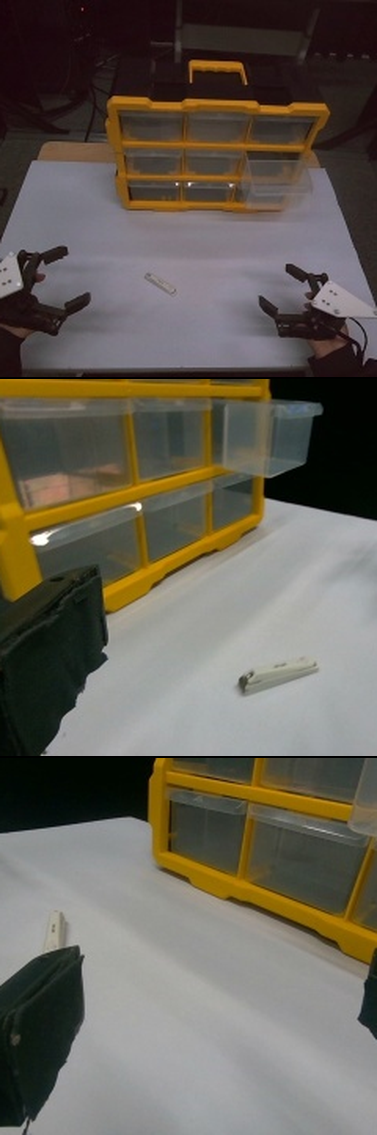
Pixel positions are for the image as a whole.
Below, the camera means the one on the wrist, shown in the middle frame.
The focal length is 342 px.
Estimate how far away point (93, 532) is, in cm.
31.5
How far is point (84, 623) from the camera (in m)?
0.081
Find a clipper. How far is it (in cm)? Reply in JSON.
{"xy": [278, 674], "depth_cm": 27.7}
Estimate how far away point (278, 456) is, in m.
0.415
